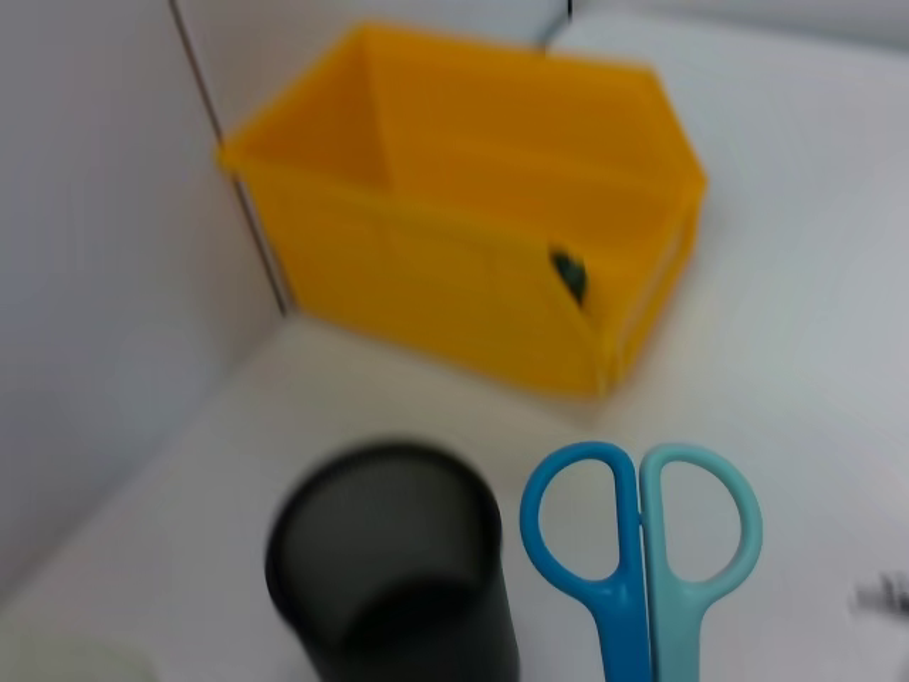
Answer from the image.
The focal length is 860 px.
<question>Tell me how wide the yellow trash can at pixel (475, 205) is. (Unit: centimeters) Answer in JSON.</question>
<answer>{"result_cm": 17.4}</answer>
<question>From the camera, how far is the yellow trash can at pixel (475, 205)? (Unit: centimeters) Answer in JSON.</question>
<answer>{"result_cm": 55.4}</answer>
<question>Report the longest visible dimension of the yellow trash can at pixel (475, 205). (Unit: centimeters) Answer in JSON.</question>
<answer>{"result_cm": 25.8}</answer>
